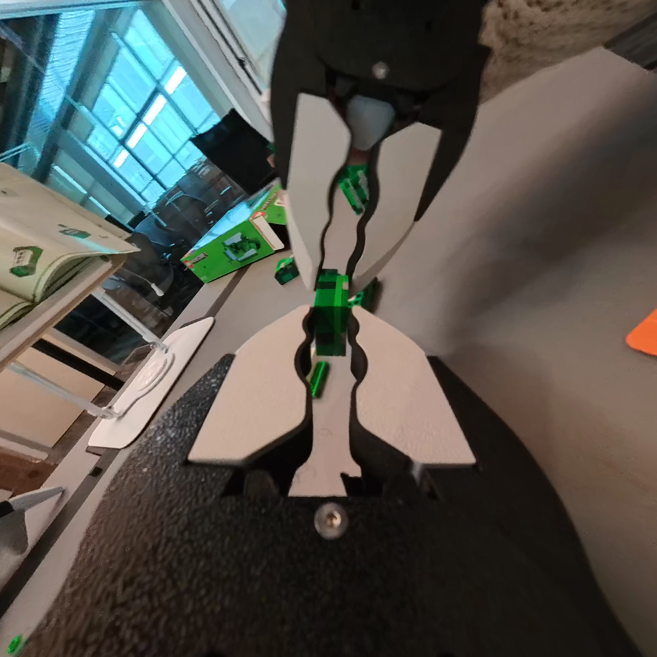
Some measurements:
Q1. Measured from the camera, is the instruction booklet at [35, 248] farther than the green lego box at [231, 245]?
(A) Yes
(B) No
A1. B

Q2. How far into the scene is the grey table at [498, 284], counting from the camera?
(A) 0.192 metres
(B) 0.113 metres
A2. A

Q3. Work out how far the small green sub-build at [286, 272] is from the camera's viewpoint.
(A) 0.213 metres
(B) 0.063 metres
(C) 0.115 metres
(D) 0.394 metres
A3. D

